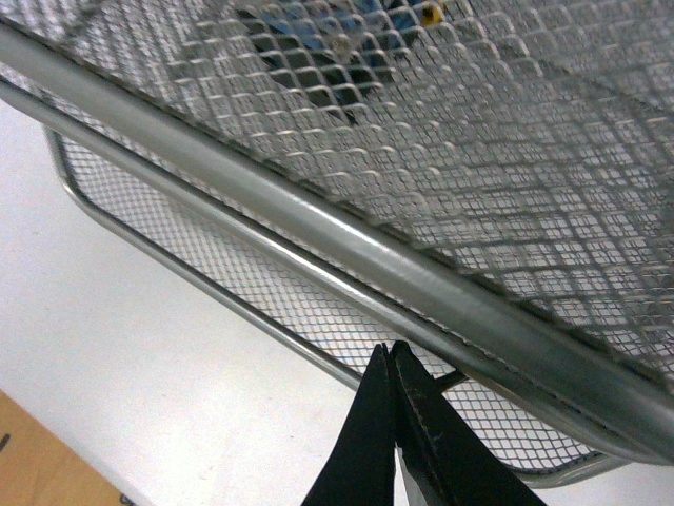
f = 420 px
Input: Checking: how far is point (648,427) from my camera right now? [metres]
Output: 0.075 metres.
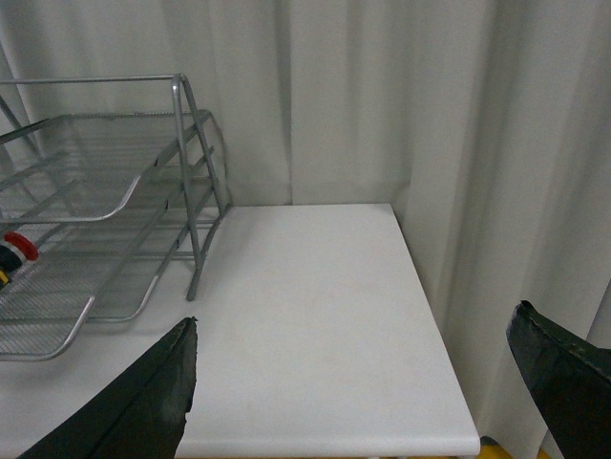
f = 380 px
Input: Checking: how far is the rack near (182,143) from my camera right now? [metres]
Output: 0.489 metres.
